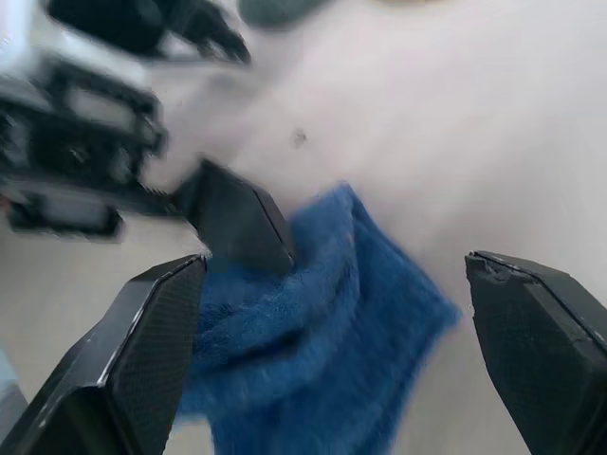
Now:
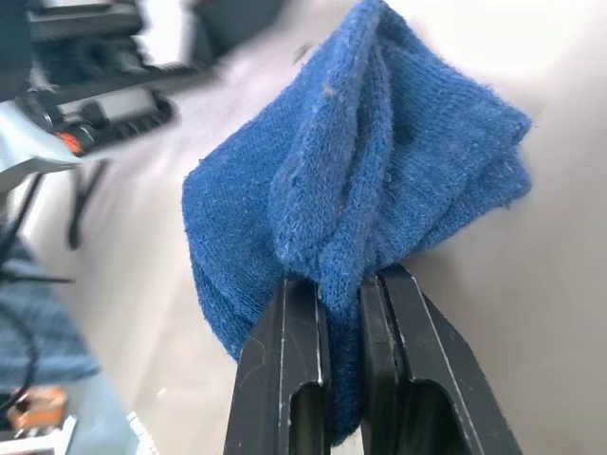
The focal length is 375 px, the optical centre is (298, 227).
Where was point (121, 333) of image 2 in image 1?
[38, 306]
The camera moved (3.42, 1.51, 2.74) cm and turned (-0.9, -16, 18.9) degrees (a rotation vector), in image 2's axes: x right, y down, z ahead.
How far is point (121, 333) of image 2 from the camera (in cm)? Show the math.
Same point in image 1: (38, 306)
Lens distortion: small
Without the rotation = (38, 306) rotated by (0.9, 16, -18.9) degrees = (202, 345)
Parallax in x = 202 - 121 = 81 px
Pixels from centre = 202 - 298 = -96 px
Depth = (focal length * move right - pixels from centre * move ahead) / parallax = (375 * 3.42 - (-96) * 2.74) / 81 = (1282.5 - (-263.04)) / 81 = 1545.54 / 81 = 19.1 cm
